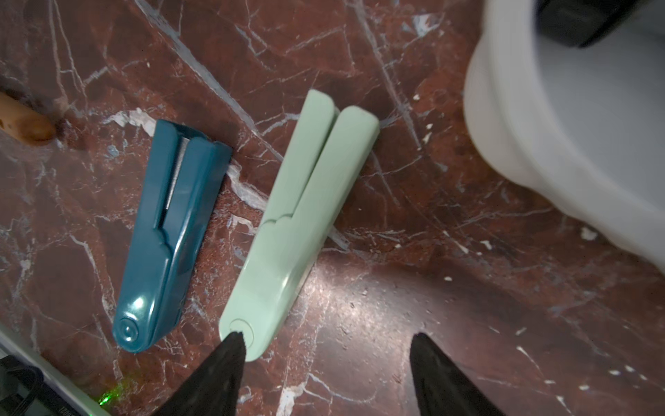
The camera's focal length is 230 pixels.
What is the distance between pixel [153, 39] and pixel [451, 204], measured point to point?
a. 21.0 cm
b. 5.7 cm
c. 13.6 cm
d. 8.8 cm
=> a. 21.0 cm
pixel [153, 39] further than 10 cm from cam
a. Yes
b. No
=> a. Yes
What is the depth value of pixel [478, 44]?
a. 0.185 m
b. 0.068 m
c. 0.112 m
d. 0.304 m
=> c. 0.112 m
